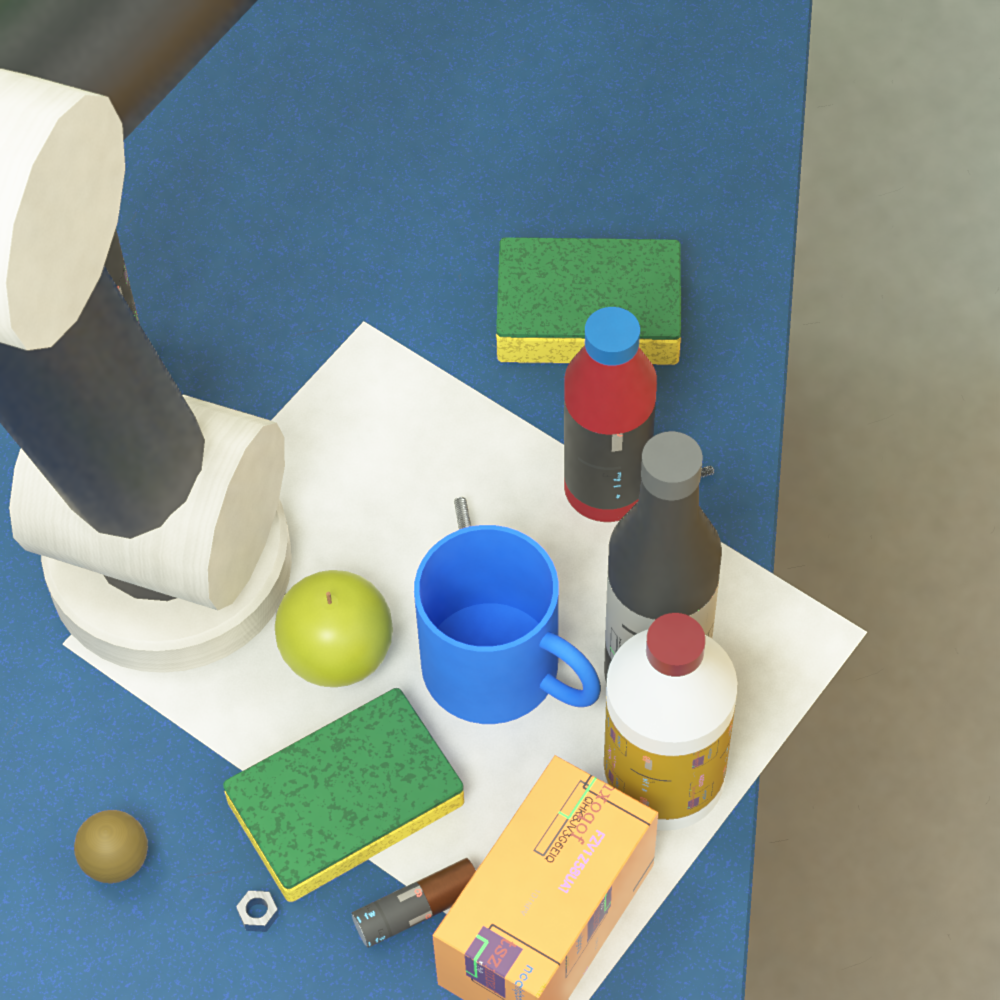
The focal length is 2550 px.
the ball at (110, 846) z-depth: 137 cm
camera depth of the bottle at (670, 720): 131 cm
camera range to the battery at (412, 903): 137 cm
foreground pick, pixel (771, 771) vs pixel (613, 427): pixel (613, 427)
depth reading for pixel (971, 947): 224 cm
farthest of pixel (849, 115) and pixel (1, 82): pixel (849, 115)
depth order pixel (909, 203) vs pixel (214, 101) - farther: pixel (909, 203)
